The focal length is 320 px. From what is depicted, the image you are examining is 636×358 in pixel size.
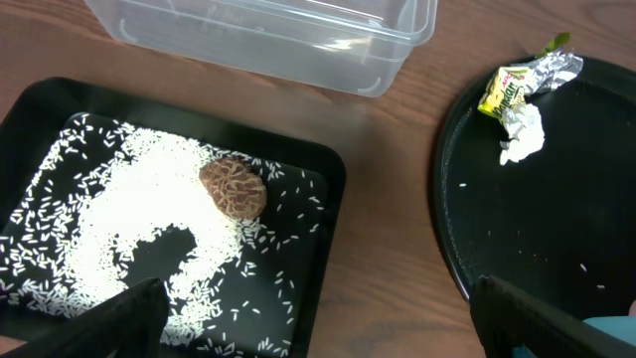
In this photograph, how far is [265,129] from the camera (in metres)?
0.301

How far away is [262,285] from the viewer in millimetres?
265

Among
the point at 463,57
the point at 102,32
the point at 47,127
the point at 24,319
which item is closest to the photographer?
the point at 24,319

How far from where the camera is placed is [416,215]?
30.4 centimetres

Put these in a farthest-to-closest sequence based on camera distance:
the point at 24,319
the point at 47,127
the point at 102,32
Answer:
the point at 102,32
the point at 47,127
the point at 24,319

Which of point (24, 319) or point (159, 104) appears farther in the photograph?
point (159, 104)

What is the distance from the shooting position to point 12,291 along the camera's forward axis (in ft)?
0.804

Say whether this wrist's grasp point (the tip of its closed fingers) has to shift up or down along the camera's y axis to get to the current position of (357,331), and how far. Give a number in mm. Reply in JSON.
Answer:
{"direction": "down", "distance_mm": 92}

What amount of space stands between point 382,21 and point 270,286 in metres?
0.310

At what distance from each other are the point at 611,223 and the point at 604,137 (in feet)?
0.324

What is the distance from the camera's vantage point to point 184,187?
28.4 cm

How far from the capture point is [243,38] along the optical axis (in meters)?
0.285

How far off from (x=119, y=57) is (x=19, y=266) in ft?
0.681

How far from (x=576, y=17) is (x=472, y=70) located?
0.612 feet

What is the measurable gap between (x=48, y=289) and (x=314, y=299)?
20.8cm

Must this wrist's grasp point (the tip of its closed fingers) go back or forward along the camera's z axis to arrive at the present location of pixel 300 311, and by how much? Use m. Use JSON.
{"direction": "forward", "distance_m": 0.167}

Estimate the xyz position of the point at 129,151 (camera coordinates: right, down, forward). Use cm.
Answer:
(-17.2, -2.5, 28.9)

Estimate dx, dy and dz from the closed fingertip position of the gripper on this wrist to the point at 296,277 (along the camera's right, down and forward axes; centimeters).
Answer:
(-1.9, 4.9, 17.5)

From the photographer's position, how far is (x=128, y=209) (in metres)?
0.273

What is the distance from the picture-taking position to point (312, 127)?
12.66 inches

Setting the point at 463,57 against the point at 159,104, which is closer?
the point at 159,104

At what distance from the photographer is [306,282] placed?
0.270 meters

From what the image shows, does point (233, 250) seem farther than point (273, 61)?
No

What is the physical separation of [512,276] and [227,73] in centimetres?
33.7

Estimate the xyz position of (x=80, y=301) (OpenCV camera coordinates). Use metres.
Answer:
(-0.186, 0.095, 0.247)

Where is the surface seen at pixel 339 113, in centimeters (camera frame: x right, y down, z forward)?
(1.9, -6.7, 33.0)

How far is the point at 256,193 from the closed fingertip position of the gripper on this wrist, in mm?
184
